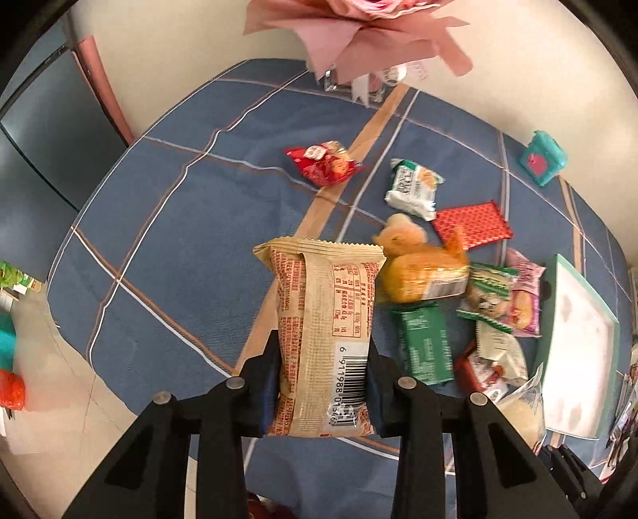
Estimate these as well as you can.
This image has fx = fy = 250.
Input: Of the spot at column 227, row 371 and the spot at column 188, row 116, which sits deeper in the scene? Answer in JSON.
Output: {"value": "spot at column 188, row 116"}
Input: Between the spot at column 207, row 400 and the spot at column 221, row 262, which is nearer the lens? Answer in JSON.
Output: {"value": "spot at column 207, row 400"}
Input: Which one's further back, the spot at column 367, row 336 or the spot at column 404, row 148? Answer in JSON.
Output: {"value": "spot at column 404, row 148"}
Input: How much is the distance from the spot at column 237, row 126 to the spot at column 227, row 371 (cm)? No need to be exact. Answer in JSON.
Output: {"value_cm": 35}
Input: Taking 70 cm as the threshold, is the spot at column 237, row 126 beyond it from the camera? Answer in JSON.
Output: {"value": false}
